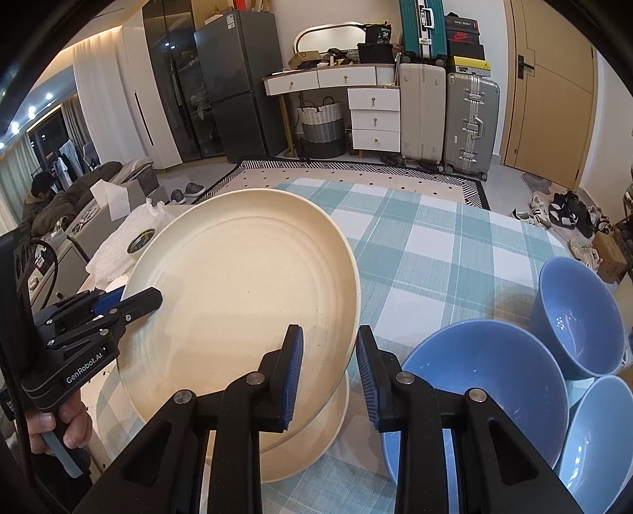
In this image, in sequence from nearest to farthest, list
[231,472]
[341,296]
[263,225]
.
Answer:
[231,472] → [341,296] → [263,225]

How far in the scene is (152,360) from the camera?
5.87 inches

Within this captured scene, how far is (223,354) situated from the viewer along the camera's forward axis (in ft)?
0.500

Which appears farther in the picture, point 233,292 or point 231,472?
point 233,292

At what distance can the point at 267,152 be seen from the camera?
2.023m

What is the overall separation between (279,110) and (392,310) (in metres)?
2.290

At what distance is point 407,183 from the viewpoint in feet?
4.999

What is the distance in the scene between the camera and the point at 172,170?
264.7 cm

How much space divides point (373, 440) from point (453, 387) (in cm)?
10.3

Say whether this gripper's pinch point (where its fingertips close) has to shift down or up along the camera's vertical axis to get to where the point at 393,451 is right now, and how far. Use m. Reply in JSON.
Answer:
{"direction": "down", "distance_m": 0.092}

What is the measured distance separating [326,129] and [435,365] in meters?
2.016

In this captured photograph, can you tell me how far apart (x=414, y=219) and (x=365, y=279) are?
0.185m

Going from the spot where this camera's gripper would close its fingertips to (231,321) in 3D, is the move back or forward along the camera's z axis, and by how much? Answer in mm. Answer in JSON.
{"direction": "forward", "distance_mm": 32}

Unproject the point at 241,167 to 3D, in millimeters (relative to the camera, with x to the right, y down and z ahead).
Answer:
(-838, -1031, 2100)

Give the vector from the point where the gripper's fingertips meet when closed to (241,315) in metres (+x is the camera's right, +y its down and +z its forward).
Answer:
(-0.062, -0.007, 0.032)

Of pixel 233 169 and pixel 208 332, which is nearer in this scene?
pixel 208 332

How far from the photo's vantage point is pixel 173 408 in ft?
0.183

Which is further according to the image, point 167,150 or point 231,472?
point 167,150

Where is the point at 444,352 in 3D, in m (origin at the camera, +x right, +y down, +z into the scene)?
(0.110, 0.075, 0.202)

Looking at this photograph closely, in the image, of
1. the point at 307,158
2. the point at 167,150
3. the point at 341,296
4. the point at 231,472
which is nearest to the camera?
the point at 231,472

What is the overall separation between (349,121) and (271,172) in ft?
2.689

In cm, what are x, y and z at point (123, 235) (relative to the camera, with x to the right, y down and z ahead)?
(-71.4, -13.2, 62.0)

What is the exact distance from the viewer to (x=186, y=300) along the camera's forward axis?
0.172m

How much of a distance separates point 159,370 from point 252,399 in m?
0.141

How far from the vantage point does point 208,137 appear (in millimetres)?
2202

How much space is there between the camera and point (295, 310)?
0.154m

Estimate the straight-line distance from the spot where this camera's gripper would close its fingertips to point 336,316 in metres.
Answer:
0.018
